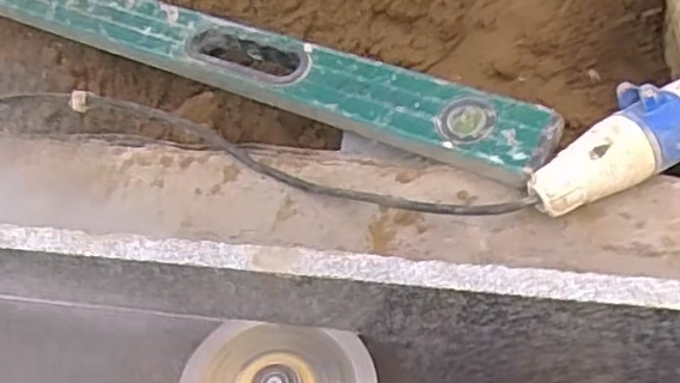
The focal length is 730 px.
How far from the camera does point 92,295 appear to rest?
43.0cm

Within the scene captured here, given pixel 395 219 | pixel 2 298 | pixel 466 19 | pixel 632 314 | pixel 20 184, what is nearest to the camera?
pixel 632 314

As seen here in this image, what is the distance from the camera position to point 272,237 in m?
0.525

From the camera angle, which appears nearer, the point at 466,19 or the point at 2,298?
the point at 2,298

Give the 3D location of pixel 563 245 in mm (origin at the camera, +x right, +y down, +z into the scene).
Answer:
(152, 38, 498)

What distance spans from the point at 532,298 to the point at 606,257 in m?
0.155

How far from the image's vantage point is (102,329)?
1.557 feet

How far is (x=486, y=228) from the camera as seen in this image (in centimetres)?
51.5

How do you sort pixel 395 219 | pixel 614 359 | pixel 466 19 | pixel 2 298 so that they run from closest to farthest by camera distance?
pixel 614 359 < pixel 2 298 < pixel 395 219 < pixel 466 19

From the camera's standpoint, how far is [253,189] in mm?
551

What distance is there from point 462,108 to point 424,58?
25.8 centimetres

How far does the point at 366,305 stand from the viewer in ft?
1.284

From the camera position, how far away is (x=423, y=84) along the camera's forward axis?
1.874 feet

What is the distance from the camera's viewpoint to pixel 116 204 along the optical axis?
0.555m

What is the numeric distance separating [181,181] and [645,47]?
515 millimetres

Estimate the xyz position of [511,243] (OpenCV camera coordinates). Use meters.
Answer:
(0.118, 0.036, 0.503)

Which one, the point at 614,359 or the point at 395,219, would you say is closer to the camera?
the point at 614,359

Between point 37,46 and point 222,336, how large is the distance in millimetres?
520

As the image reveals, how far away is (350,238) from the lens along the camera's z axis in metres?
0.518

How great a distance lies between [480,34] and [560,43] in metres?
0.090

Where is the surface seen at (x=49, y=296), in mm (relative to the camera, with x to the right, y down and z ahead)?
(-180, 65, 443)

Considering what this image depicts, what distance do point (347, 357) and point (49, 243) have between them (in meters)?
0.179
